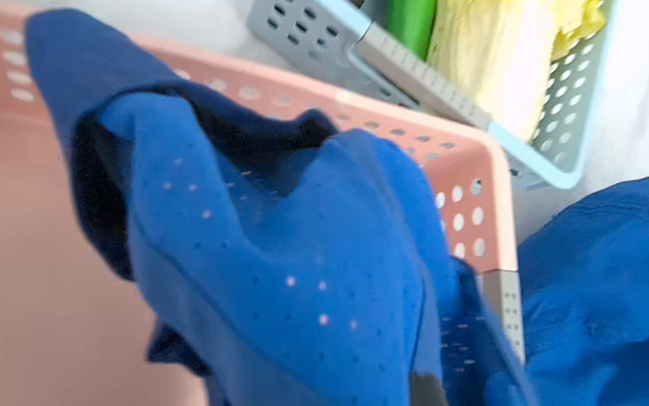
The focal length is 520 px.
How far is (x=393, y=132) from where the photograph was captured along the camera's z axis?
0.248 metres

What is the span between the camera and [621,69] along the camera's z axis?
1.468ft

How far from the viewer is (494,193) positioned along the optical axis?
0.255 meters

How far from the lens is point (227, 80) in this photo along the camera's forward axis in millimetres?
214

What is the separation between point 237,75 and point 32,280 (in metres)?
0.120

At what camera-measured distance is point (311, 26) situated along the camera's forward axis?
0.852ft

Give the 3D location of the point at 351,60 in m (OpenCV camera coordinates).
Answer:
(0.015, -0.069, 0.260)

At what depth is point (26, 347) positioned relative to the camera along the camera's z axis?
23.9 centimetres

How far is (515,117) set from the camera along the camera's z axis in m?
0.288

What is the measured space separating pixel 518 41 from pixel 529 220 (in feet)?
0.417

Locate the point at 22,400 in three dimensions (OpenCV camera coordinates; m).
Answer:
(-0.118, 0.069, 0.236)

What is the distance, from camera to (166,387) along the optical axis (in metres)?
0.257

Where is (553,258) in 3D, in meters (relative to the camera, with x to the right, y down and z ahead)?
(0.143, 0.030, 0.321)

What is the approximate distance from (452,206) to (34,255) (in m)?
0.196

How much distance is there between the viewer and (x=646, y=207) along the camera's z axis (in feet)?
1.009
